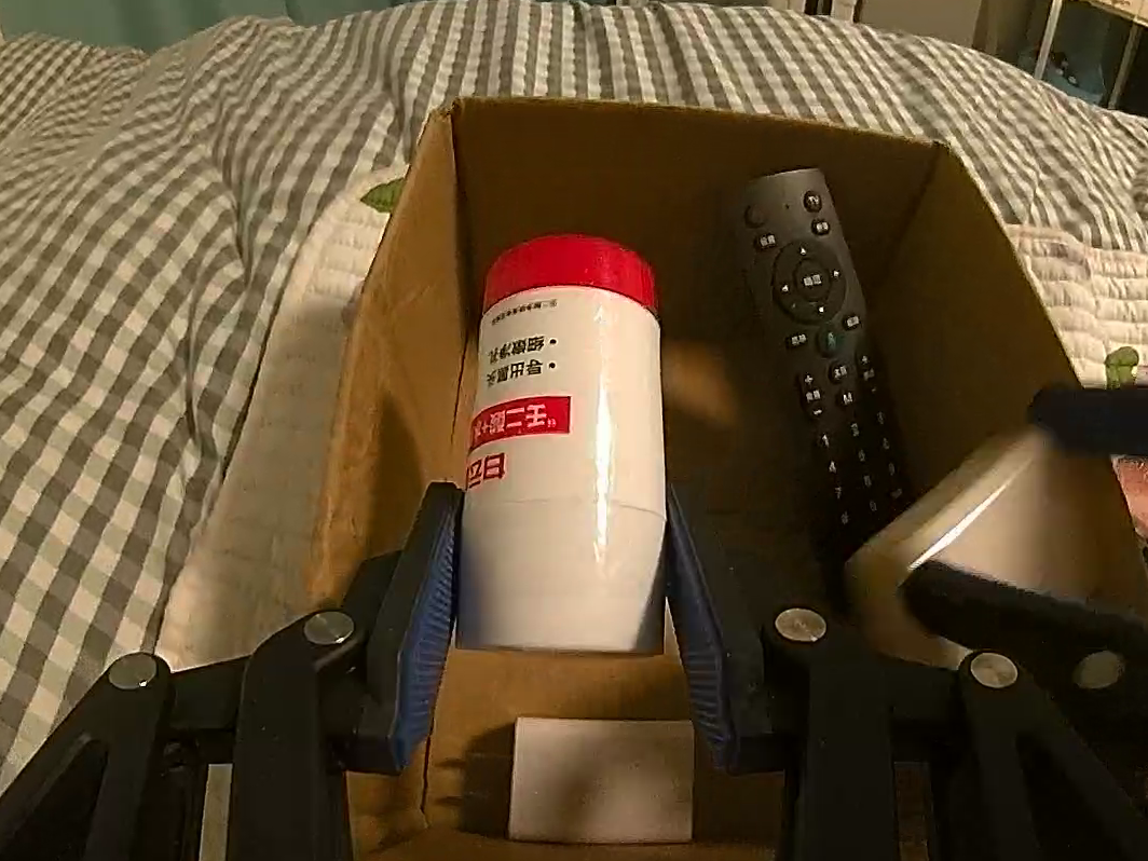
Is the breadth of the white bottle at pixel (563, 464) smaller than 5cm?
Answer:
yep
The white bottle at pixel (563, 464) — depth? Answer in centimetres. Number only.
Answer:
9.8
